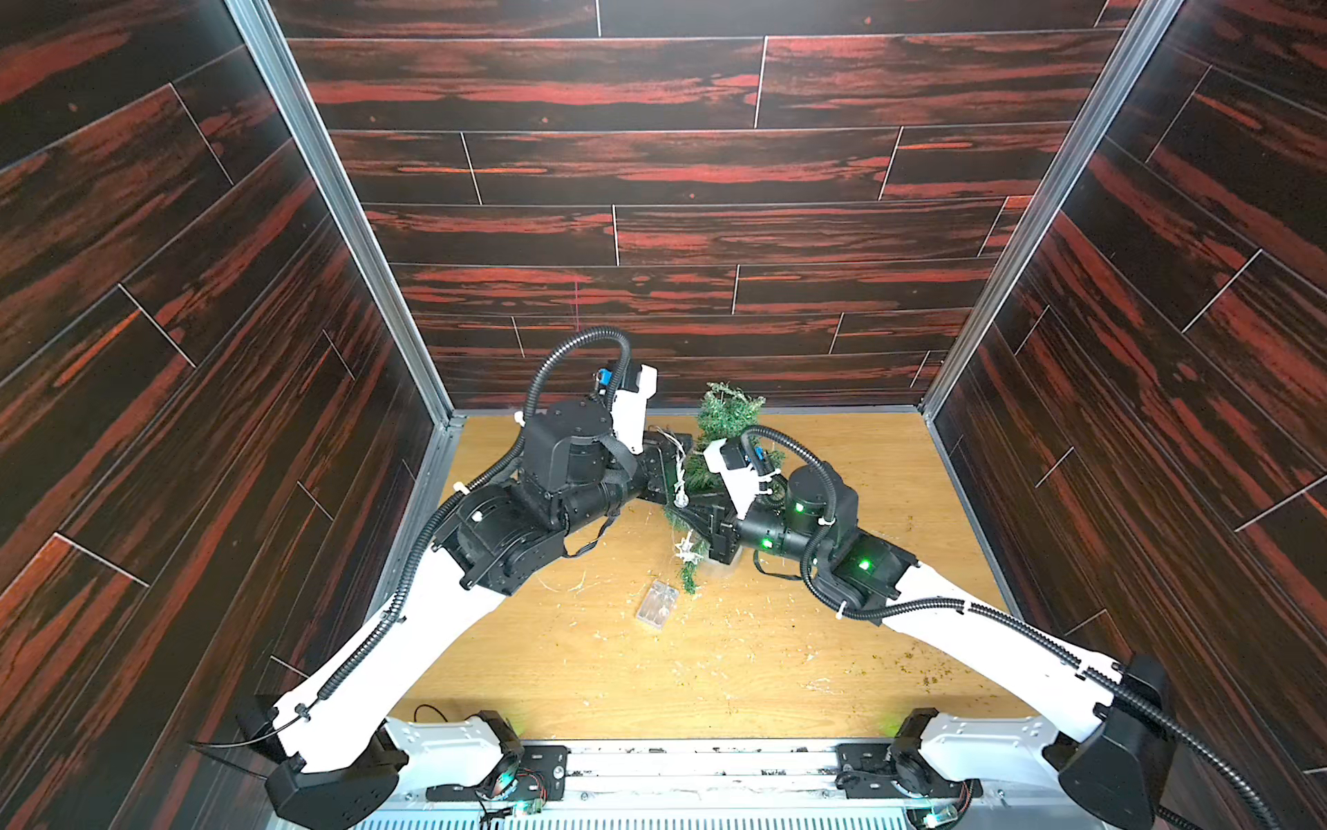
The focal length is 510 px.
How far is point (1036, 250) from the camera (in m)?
0.91
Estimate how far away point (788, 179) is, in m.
0.82
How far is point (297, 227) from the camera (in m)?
0.78
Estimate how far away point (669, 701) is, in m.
0.82
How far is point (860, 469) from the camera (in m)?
1.12
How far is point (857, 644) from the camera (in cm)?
87.5
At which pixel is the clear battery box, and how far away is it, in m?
(658, 603), 0.912 m
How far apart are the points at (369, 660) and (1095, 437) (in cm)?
98.5
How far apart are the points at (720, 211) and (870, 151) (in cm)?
24.7
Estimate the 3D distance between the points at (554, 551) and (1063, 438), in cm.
86.2
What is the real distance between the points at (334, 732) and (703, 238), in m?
0.86
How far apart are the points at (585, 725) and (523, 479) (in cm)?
53.9
